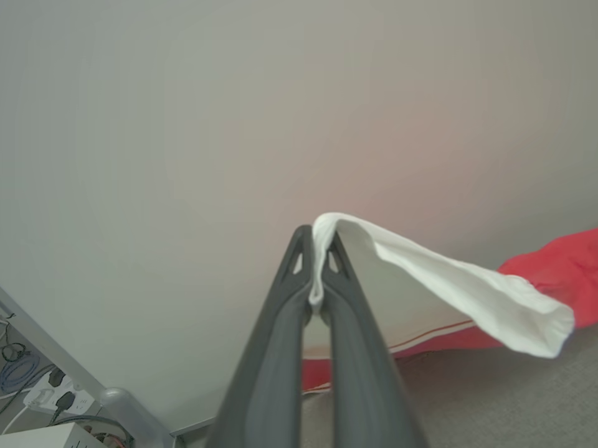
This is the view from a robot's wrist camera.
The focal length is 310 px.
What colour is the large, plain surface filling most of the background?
Pale grey
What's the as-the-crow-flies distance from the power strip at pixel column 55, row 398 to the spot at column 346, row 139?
~94.0 centimeters
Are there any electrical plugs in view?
Yes, there are dark plugs in the lower left corner.
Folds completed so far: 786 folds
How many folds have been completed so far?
786 folds
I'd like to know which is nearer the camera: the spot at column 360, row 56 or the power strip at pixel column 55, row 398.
the spot at column 360, row 56
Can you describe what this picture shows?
Dark gripper fingers hold a strip of white material in front of a plain grey surface, with red fabric behind it and some plugs and cables in the lower left corner.
